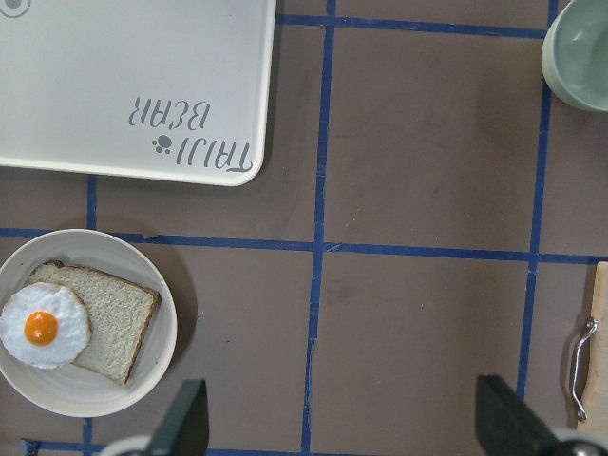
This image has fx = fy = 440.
[request] Looking at this frame, how far are the fingertips from the bread at [121, 306], in centimetres?
[reply] 36.5 centimetres
[request] Along the line the hand is pointing, how far ahead of the fingertips does the tray at [148, 89] lie, in centimetres?
[reply] 32.1 centimetres
[request] how much do i slide the jaws over and up or down so they're lined up on the tray at [148, 89]
Answer in centimetres.
[reply] left: 17.9 centimetres, then up: 17.5 centimetres
[request] How much lateral travel brings the tool tip in line with the plate at [68, 389], in centimetres?
[reply] left: 27.1 centimetres
[request] gripper pushed 10 centimetres where it points... still short of the plate at [68, 389]?
[reply] yes
[request] Does the hand have to go higher or lower in its camera image to point at the plate at [68, 389]?
[reply] down
